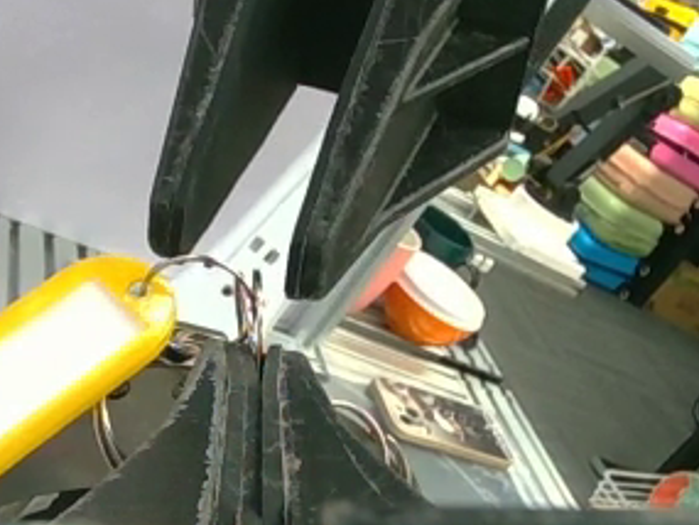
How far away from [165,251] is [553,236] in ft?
4.45

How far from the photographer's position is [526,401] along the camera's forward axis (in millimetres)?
3257

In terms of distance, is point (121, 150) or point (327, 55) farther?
point (121, 150)

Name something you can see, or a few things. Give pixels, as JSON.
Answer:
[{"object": "yellow tag", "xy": [18, 374]}]

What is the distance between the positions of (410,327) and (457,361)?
0.269 ft

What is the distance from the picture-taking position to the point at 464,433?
2.984 ft

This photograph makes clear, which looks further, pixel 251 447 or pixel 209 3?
pixel 209 3

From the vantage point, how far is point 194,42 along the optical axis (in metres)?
0.16

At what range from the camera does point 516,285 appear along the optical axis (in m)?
4.22

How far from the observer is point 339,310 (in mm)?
877

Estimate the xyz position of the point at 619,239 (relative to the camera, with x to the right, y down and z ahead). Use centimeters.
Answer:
(128.8, -11.4, 473.2)

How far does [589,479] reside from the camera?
3051mm

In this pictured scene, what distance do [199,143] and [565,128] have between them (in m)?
1.29

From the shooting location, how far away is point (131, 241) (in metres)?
0.81

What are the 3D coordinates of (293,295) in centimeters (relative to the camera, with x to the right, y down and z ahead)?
(-0.9, 0.5, 15.3)

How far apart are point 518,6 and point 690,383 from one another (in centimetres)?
465.4

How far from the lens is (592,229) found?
475.2 centimetres
